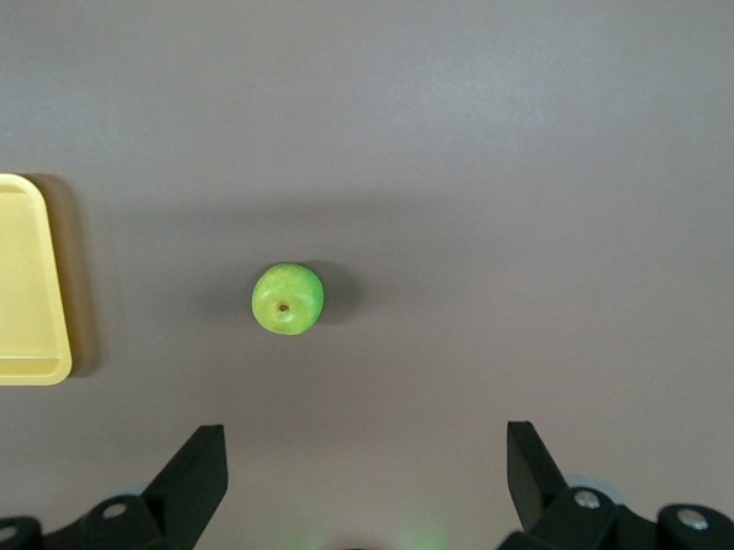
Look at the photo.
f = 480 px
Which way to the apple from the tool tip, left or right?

left

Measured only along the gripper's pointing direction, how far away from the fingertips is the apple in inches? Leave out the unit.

14.3

